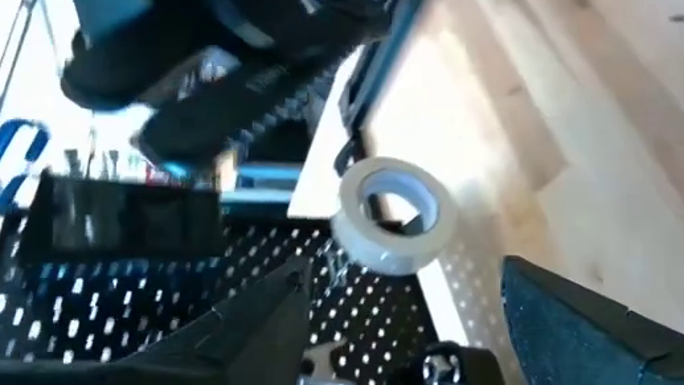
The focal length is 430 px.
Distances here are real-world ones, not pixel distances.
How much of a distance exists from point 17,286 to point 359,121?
52.1 centimetres

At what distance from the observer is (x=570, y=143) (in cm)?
33.3

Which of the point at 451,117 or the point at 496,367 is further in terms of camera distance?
the point at 451,117

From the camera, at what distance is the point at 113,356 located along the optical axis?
36.3 cm

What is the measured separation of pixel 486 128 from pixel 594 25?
14.1 cm

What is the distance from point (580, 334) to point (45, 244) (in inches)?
13.79

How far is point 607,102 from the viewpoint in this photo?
0.992ft

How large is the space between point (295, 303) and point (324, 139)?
87.8 centimetres

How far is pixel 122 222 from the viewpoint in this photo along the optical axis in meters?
0.343

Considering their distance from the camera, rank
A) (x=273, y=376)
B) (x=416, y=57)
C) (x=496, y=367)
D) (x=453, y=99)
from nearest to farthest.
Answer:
(x=273, y=376), (x=496, y=367), (x=453, y=99), (x=416, y=57)

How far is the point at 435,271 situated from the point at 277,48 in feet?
1.423

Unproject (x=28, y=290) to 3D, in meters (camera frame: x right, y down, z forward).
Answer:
(-0.257, 0.081, 0.367)

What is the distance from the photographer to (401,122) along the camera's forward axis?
0.614 metres

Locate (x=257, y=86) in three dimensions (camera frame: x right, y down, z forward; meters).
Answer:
(-0.025, -0.031, 0.129)

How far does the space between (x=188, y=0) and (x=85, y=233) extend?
10.14 inches

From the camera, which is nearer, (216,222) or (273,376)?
(273,376)

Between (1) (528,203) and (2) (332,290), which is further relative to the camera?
(2) (332,290)

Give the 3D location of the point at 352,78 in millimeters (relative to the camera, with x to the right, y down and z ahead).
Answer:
(20, -199, 755)

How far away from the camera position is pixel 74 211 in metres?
0.335

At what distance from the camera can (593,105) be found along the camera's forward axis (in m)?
0.315

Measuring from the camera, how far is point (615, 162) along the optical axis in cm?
29.4

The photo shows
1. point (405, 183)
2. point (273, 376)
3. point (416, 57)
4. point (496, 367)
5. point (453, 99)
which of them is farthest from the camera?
point (416, 57)

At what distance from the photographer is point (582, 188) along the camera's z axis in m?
0.320
